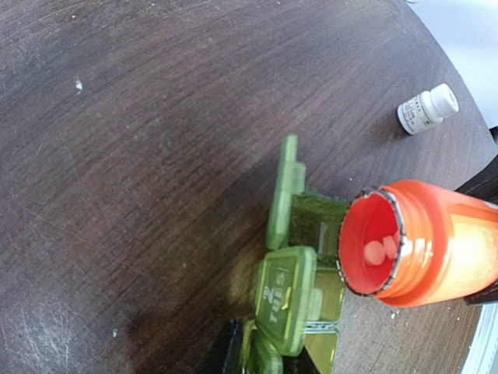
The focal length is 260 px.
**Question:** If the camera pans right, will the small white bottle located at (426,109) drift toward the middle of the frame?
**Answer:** Yes

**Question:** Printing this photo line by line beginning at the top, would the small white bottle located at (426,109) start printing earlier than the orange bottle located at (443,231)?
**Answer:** Yes

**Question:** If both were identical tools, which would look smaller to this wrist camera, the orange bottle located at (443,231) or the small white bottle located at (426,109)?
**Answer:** The small white bottle

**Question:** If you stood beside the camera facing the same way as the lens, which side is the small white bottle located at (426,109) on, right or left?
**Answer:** Right

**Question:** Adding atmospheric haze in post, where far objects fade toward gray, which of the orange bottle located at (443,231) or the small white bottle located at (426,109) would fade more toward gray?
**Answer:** The small white bottle

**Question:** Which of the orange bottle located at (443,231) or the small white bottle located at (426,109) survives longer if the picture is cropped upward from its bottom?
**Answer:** The small white bottle

